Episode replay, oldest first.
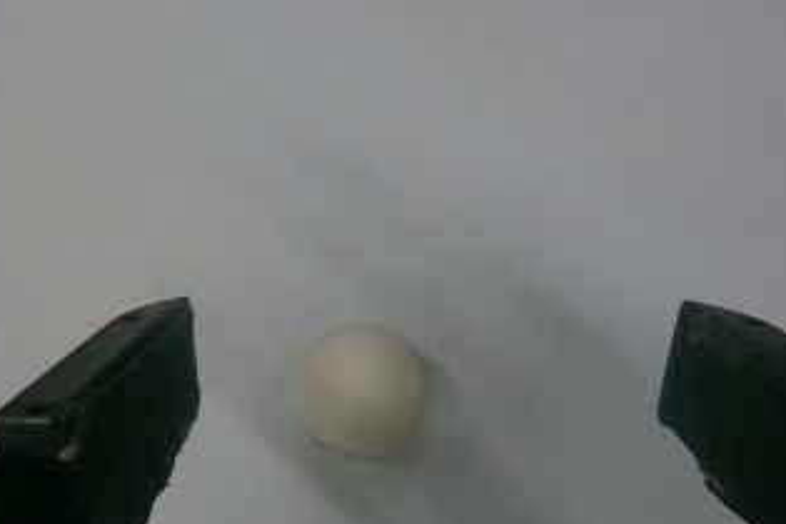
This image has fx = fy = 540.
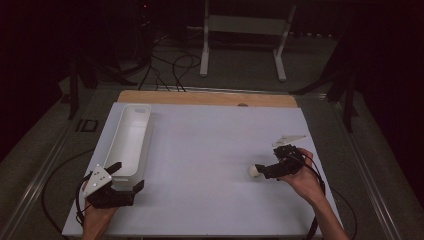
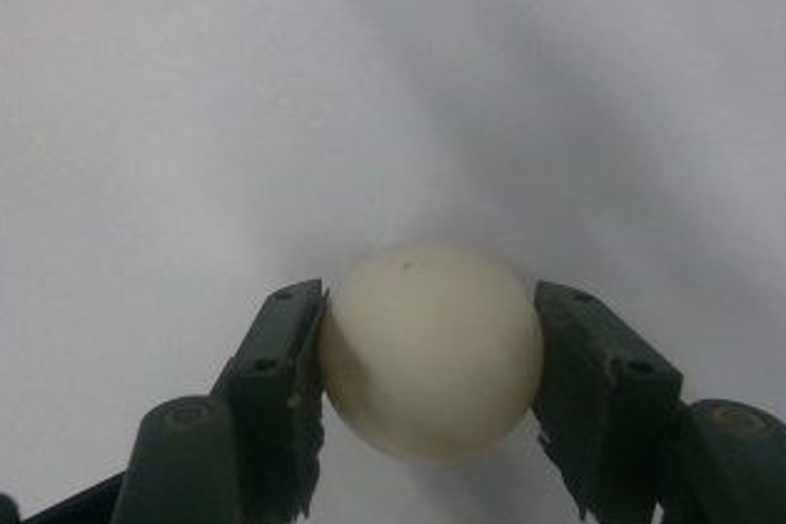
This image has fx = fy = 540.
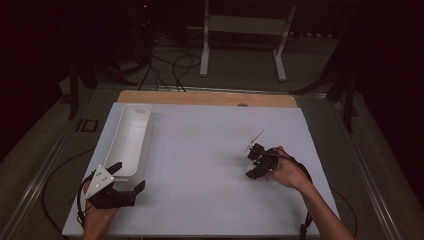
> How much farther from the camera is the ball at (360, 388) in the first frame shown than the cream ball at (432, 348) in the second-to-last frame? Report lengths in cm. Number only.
7.9
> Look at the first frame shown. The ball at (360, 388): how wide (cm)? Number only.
4.0
